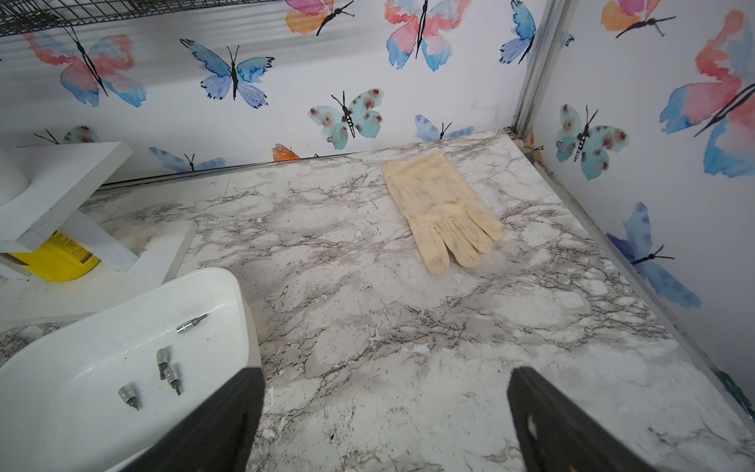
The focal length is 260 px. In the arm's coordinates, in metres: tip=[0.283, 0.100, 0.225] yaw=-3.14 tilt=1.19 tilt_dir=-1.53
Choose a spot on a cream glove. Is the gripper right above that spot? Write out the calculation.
Cream glove: pixel (449, 218)
Where the gripper would land: (398, 448)
Gap right in the image ≈ 0.090 m
Gap up in the image ≈ 0.269 m
Image right, in the arm's axes = (cos(yaw), sin(yaw)) = (cos(-3.14), sin(-3.14)) = (-1.000, -0.002)
Image up, in the arm's axes = (-sin(yaw), cos(yaw)) = (0.002, -1.000)
Move = gap right × image right + gap up × image up = 0.090 × (-1.000, -0.002) + 0.269 × (0.002, -1.000) = (-0.089, -0.269) m
Target = tip + move = (0.283, 0.100) + (-0.089, -0.269) = (0.194, -0.169) m
Length of the move = √((-0.089)² + (-0.269)²) = 0.283 m
Lined up (within 0.02 m)? 0.283 ≥ 0.02, so no
